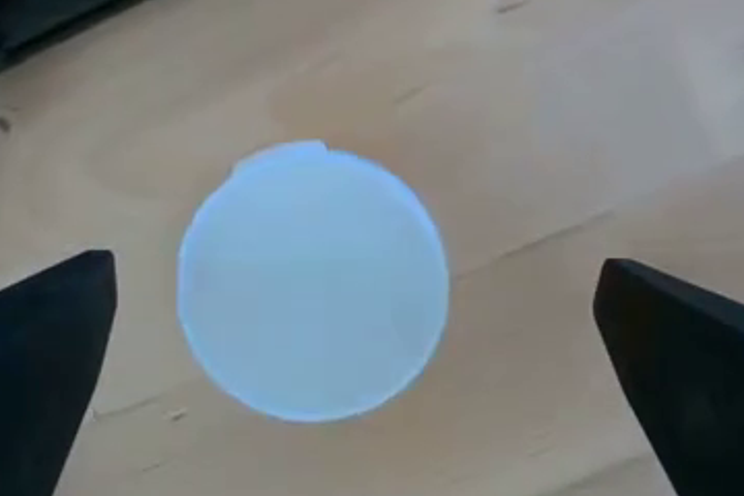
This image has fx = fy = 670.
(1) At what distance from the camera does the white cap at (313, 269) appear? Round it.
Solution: 11 cm
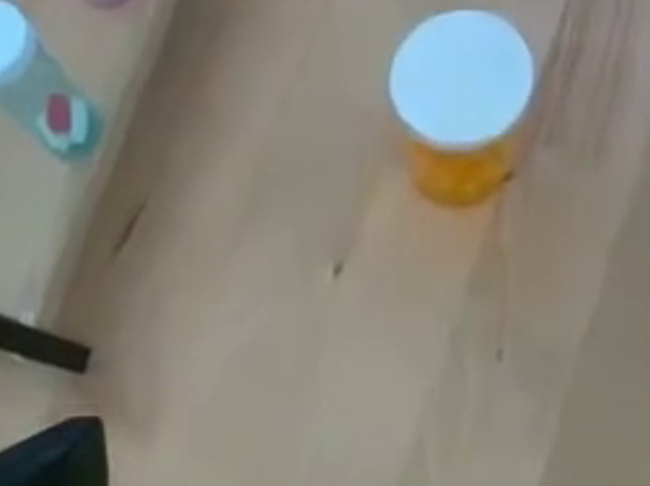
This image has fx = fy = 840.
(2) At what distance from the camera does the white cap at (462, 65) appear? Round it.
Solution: 27 cm
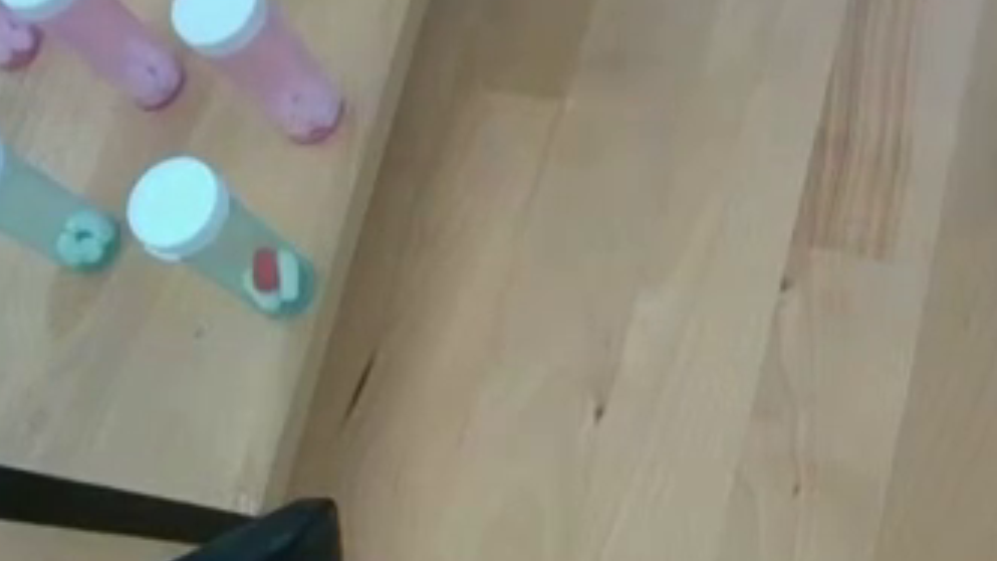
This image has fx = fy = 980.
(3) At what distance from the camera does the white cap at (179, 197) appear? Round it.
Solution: 26 cm
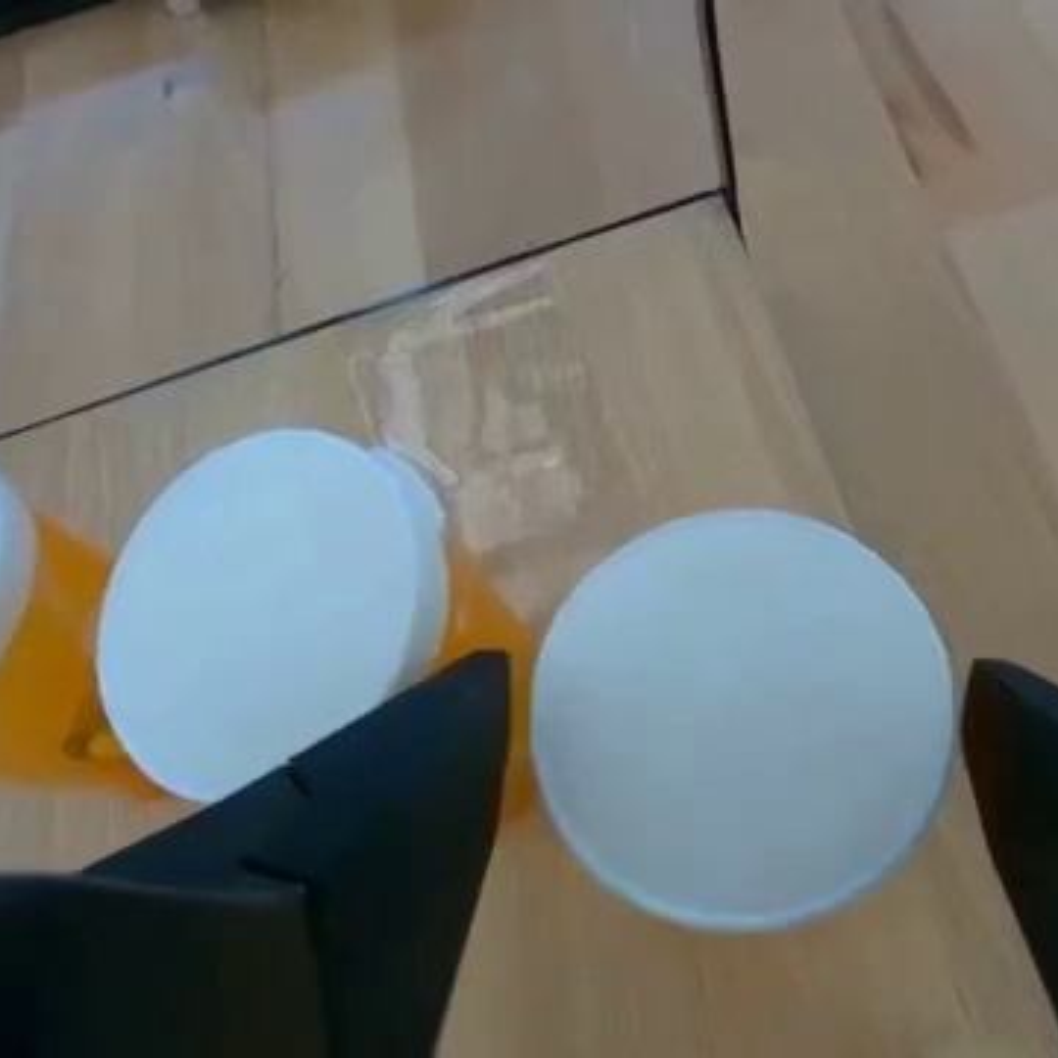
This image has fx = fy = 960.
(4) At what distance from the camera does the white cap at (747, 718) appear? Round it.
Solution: 11 cm
